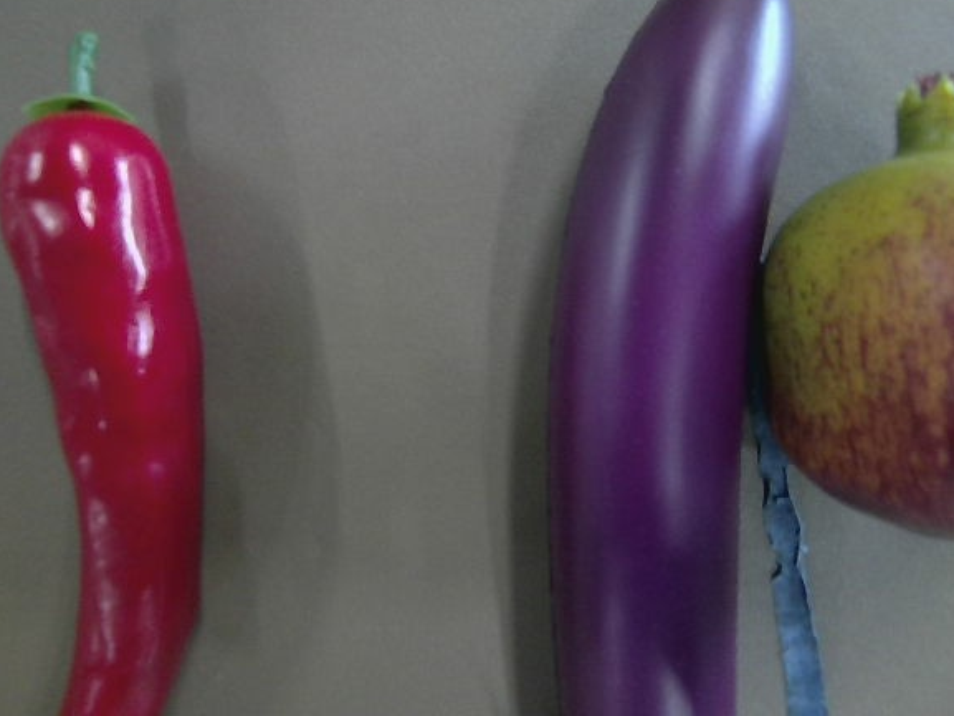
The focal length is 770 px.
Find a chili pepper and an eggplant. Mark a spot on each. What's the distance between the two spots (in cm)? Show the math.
Chili pepper: at (88, 219), depth ≈ 15.5 cm
Eggplant: at (668, 210), depth ≈ 15.1 cm
Offset across the image ≈ 11.6 cm
Depth offset = 15.5 - 15.1 = 0.4 cm
Straight-line distance = sqrt(offset across the image^2 + depth offset^2) = sqrt(11.6^2 + 0.4^2) = 11.6 cm
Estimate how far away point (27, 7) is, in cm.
18.4
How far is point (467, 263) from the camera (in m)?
0.186
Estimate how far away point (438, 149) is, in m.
0.186
